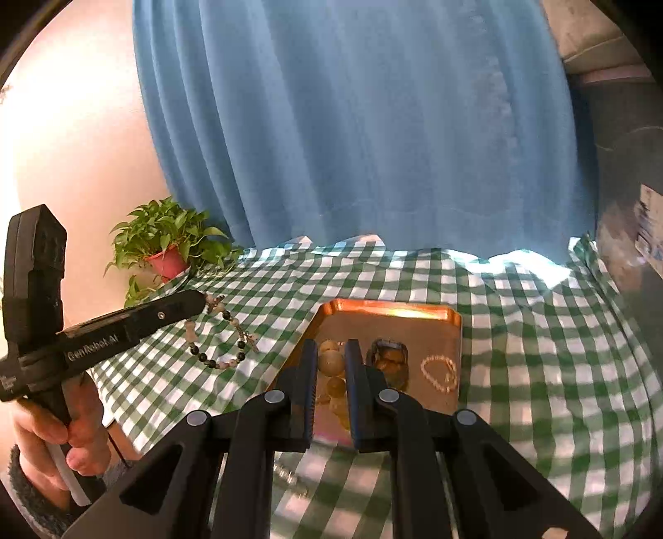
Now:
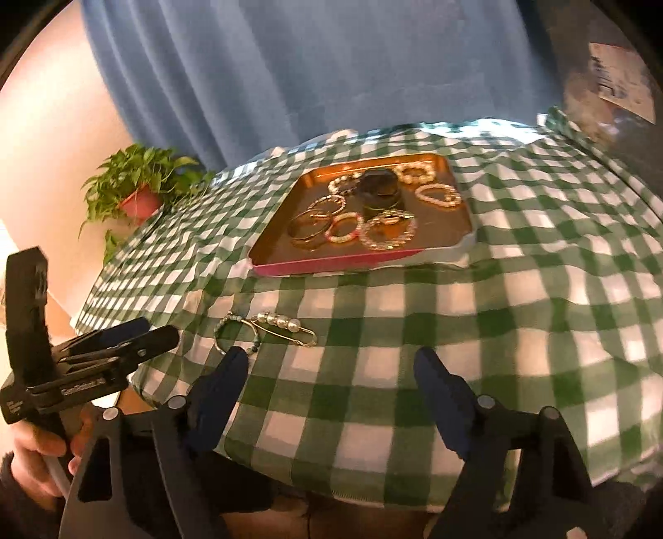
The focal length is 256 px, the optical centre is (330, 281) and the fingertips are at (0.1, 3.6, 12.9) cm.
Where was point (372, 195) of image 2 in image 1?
[380, 357]
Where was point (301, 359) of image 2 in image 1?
[293, 503]
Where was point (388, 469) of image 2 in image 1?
out of view
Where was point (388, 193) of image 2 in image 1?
[395, 359]
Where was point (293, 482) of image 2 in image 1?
out of view
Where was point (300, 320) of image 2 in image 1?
[297, 477]
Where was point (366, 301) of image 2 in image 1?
[348, 476]
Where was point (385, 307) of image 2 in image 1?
[360, 484]
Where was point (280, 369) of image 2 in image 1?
[277, 506]
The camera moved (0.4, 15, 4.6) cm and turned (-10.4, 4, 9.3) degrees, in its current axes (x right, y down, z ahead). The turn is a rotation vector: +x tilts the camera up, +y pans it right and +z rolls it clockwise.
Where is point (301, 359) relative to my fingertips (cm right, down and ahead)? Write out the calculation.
Same point in image 1: (293, 503)
Lens distortion: too large to triangulate
Depth by eye ≈ 19.2 cm
Right of the camera ≈ -2.2 cm
Down from the camera ≈ 6.1 cm
Offset = (right, down, depth) - fingertips = (-2.2, 6.1, 19.2) - (0.1, 3.6, 12.9) = (-2.3, 2.5, 6.3) cm
Would closing now pinch that exact spot? no
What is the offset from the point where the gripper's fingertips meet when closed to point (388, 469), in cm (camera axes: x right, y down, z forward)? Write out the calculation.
Same point in image 1: out of view, so can't triangulate
Depth by eye ≈ 11.5 cm
Right of the camera ≈ 3.4 cm
Down from the camera ≈ 10.8 cm
Offset = (right, down, depth) - fingertips = (3.4, 10.8, 11.5) - (0.1, 3.6, 12.9) = (3.3, 7.2, -1.4) cm
Would closing now pinch that exact spot? no
